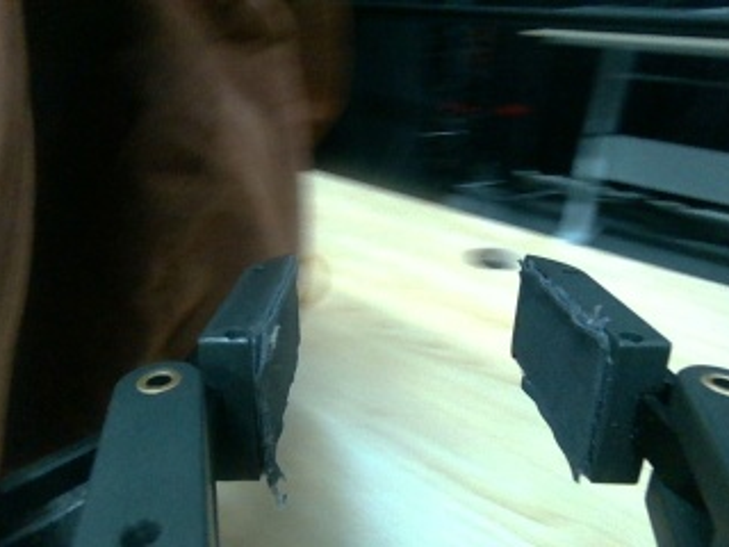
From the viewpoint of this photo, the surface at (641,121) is 169.6 centimeters away.
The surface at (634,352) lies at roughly 7.1 centimeters from the camera.
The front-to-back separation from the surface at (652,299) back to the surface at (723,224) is 140.1 centimeters.
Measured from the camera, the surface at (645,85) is 163.5 centimeters away.
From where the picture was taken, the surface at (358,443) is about 34.5 centimeters away.
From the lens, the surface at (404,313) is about 47.3 centimeters away.
